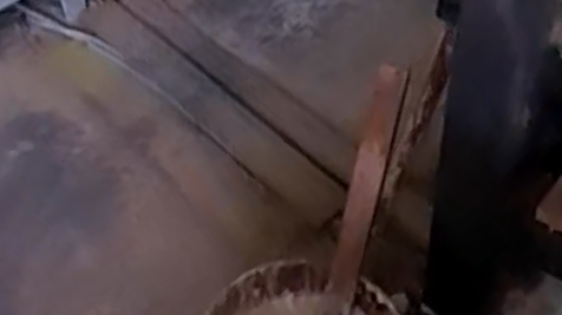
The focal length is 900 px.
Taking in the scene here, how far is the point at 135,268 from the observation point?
180.7 cm

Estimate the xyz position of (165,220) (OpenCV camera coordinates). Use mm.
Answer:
(-244, 132, 1890)

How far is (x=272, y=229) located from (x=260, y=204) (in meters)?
0.073

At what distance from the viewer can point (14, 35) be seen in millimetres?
2283

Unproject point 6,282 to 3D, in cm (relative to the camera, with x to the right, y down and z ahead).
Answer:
(-55.1, 25.1, 178.1)

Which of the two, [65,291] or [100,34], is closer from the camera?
[65,291]

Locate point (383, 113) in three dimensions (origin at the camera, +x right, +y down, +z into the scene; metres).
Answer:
(0.127, -0.055, 1.130)

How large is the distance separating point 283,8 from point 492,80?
1.430 metres

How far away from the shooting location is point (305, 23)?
2386 mm

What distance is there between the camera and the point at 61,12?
2272 mm

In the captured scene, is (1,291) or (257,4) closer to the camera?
(1,291)

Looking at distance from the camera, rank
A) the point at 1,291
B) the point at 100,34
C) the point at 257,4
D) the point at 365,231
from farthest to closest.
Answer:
the point at 257,4 → the point at 100,34 → the point at 1,291 → the point at 365,231

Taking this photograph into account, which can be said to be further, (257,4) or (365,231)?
(257,4)

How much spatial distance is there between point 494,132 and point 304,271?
0.337 meters

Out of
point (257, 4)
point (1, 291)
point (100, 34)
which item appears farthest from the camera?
point (257, 4)

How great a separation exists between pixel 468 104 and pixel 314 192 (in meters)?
0.823

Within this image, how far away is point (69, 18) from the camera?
2.301 meters

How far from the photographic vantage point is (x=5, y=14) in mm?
2215

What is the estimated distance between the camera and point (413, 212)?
67.66 inches

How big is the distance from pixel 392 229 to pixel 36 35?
3.644ft

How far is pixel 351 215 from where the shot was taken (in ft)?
3.821

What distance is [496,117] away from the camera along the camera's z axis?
101.7cm

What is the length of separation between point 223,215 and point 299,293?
65.5cm
